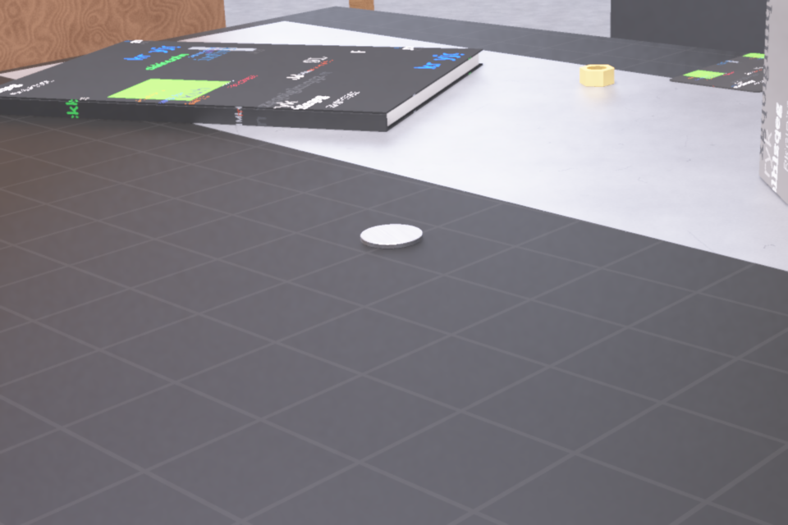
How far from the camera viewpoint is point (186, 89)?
71.4 centimetres

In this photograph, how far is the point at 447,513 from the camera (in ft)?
1.018

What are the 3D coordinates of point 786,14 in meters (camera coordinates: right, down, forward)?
(0.144, -0.091, 0.503)

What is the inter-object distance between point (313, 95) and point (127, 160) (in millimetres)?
111

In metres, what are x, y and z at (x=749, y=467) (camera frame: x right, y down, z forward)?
(0.084, 0.048, 0.325)

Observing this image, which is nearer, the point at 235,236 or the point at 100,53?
the point at 235,236

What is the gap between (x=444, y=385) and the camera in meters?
0.376

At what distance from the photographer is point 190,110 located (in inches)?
26.82

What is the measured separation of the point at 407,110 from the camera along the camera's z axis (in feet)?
2.231

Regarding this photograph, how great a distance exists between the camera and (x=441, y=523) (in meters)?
0.306

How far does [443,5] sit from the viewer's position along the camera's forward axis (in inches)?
198.95

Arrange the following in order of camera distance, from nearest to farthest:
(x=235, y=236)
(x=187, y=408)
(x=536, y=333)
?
(x=187, y=408), (x=536, y=333), (x=235, y=236)

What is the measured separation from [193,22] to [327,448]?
0.822m

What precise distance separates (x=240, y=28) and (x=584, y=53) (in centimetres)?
26.1

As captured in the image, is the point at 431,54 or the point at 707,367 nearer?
the point at 707,367

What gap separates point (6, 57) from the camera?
1.003 m

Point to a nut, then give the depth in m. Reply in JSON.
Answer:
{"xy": [597, 75], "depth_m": 0.720}

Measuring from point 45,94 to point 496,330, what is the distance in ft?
1.274
